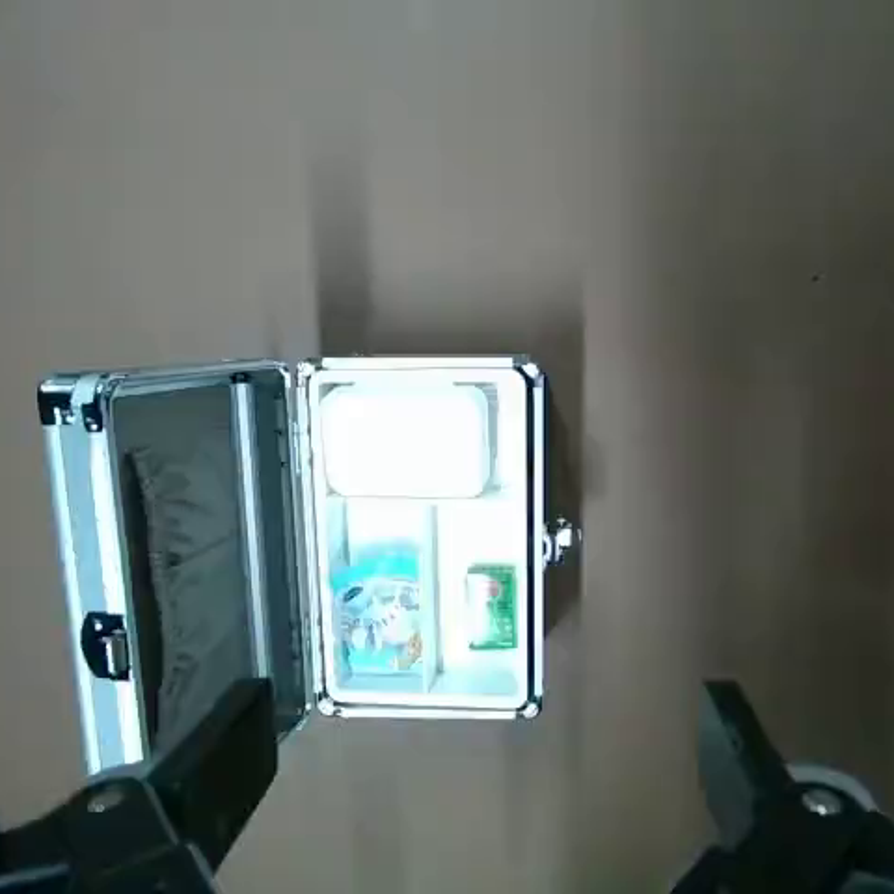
- end effector to the bluish packet seen at (379, 617) axial (inches): 14
